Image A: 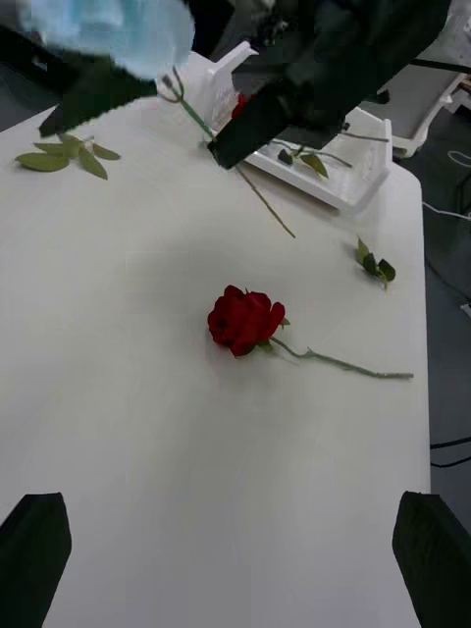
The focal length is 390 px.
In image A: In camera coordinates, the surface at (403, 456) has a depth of 469 mm.
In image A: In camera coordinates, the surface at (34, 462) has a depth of 329 mm.
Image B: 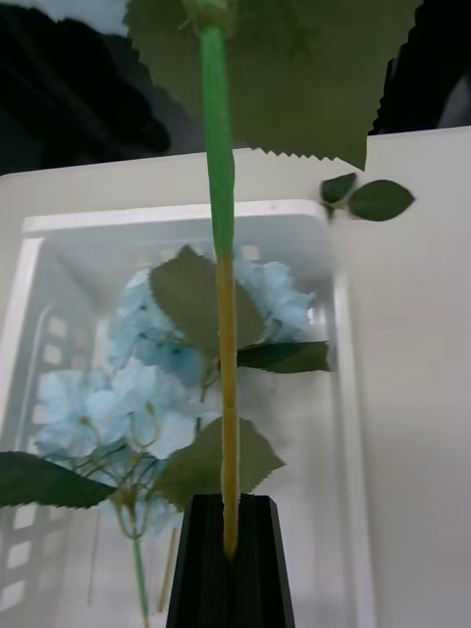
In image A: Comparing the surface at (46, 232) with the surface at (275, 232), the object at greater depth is the surface at (275, 232).
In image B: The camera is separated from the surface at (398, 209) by 418 mm.
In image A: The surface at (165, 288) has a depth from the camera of 495 mm.
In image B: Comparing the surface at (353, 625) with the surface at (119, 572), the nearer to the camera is the surface at (353, 625).
